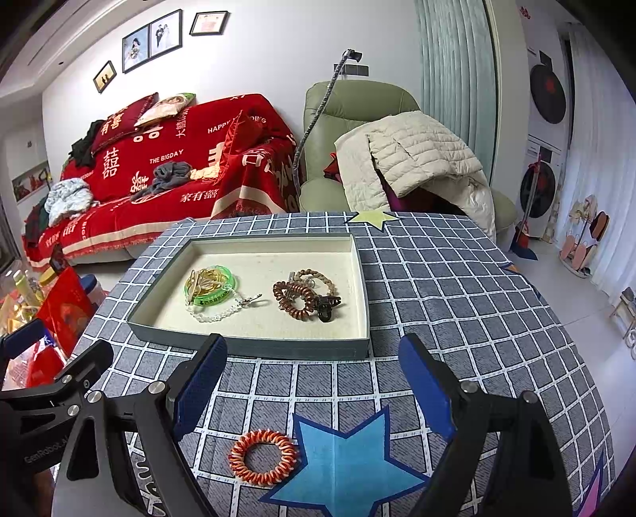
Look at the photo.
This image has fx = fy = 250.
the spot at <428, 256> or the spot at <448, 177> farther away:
the spot at <448, 177>
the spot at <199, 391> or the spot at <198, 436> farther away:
the spot at <198, 436>
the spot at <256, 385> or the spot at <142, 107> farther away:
the spot at <142, 107>
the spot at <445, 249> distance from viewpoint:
401 millimeters
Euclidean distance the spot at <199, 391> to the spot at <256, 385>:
161 millimeters
